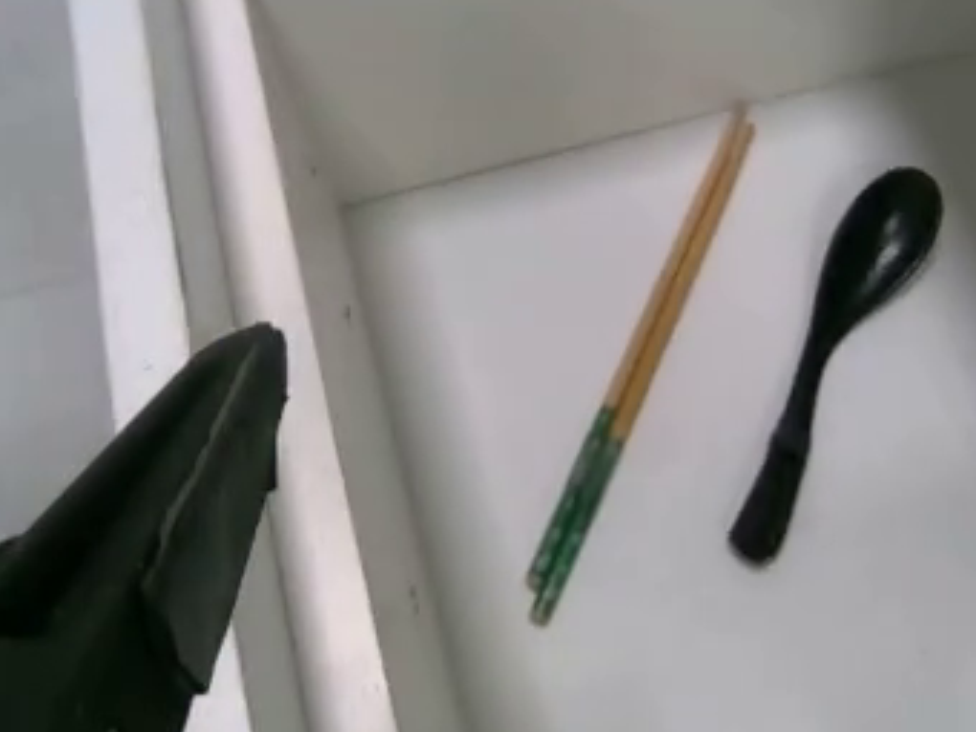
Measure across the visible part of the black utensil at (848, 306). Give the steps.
Actual size ≈ 16.9 cm
Endpoints: (729, 542), (918, 171)
Size in the image = √((918 - 729)² + (542 - 171)²) = 416 px
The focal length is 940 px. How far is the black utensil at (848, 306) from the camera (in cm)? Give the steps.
Depth = focal length × actual size / size in the image = 940 × 16.9 / 416 = 38.2 cm
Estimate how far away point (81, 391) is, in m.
0.79
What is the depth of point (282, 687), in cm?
19.3
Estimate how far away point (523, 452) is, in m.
0.37
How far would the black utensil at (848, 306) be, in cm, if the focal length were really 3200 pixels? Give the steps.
Depth = focal length × actual size / size in the image = 3200 × 16.9 / 416 = 130.0 cm
